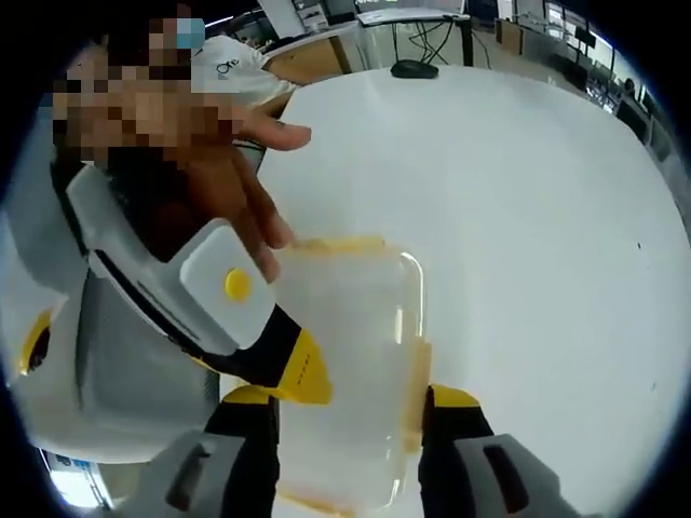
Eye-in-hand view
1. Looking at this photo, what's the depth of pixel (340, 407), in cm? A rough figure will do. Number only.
17
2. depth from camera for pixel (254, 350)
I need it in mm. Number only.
61
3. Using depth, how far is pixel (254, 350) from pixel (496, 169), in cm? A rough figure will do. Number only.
29
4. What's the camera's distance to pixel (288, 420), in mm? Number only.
181
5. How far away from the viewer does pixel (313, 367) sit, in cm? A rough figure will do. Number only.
8
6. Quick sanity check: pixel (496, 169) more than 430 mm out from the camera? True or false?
False
